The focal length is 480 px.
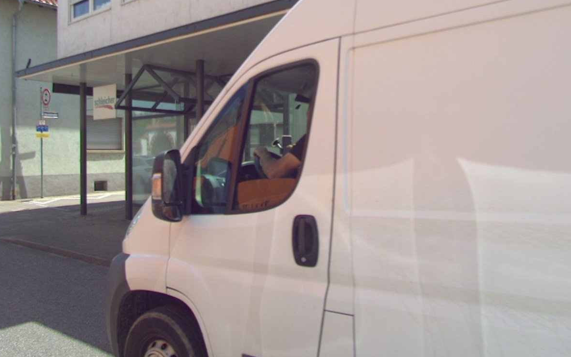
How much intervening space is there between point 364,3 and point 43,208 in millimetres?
14311

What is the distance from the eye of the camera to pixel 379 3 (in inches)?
79.2

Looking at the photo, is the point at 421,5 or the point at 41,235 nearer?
the point at 421,5

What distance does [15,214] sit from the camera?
1278 cm

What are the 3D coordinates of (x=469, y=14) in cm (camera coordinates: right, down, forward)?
(67, -59, 178)

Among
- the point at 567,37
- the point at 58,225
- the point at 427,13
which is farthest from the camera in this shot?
the point at 58,225

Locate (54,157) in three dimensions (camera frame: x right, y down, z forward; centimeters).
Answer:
(-832, -73, 1670)

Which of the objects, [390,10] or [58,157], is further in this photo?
[58,157]

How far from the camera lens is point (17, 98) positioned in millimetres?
15567

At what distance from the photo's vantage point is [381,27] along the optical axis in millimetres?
1989

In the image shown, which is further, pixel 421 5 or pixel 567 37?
pixel 421 5

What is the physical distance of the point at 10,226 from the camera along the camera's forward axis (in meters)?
10.9

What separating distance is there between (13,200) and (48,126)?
9.08 feet

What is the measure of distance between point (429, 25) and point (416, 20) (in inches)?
2.1

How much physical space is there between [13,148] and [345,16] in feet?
53.5

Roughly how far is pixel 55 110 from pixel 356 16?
17.0 meters

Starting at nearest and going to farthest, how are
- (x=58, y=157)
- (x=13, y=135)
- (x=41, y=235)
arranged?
(x=41, y=235) < (x=13, y=135) < (x=58, y=157)

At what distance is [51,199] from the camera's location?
16611mm

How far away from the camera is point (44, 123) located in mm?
16117

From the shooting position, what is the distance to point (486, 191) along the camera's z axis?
1.68 metres

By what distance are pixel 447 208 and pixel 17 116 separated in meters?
16.4

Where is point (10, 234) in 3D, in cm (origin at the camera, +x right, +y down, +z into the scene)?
(-586, 116, 986)

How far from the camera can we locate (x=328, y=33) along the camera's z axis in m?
2.13
